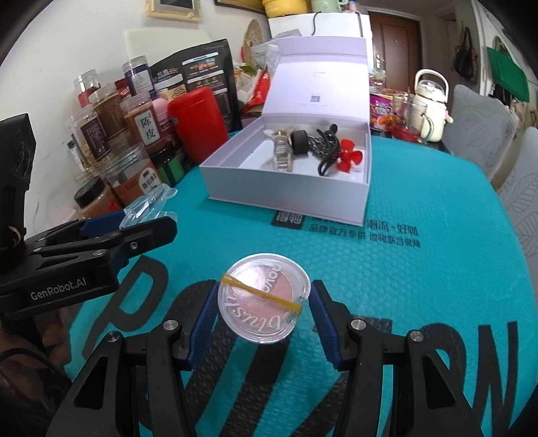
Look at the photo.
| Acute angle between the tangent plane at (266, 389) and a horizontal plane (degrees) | 0 |
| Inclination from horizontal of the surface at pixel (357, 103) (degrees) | 37 |
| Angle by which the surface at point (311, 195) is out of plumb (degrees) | 2 |
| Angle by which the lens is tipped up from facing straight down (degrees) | 47 |
